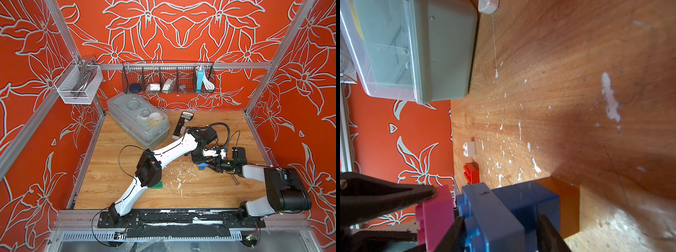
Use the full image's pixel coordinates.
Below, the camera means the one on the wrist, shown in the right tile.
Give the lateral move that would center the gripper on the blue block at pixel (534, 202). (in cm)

Right 2.0 cm

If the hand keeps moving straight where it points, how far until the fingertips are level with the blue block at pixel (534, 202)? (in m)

0.010 m

